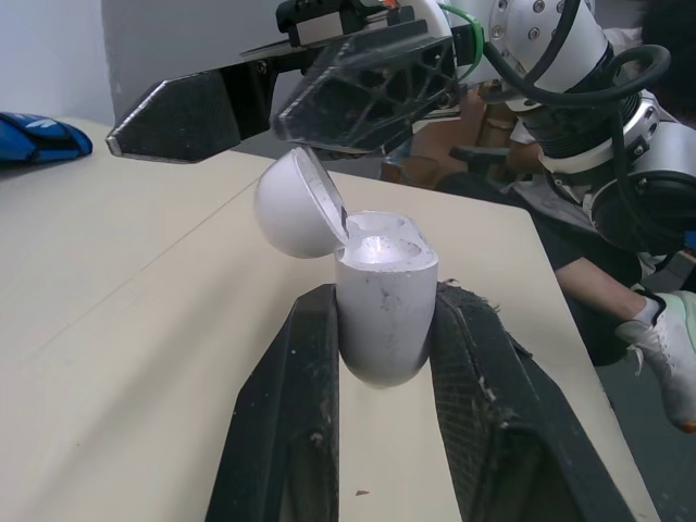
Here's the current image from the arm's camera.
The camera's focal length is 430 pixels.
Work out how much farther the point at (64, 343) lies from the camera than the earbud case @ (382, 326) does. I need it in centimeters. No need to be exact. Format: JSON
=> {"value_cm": 21}
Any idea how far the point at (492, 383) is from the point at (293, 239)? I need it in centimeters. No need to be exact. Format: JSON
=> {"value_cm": 5}
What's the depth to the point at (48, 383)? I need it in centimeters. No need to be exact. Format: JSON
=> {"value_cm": 26}
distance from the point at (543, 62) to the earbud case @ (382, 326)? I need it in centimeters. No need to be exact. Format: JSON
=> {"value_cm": 18}
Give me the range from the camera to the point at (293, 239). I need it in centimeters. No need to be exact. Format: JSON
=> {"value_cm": 9}
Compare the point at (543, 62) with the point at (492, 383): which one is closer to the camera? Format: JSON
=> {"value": "point at (492, 383)"}
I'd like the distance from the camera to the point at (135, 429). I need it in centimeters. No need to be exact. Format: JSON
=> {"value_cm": 24}
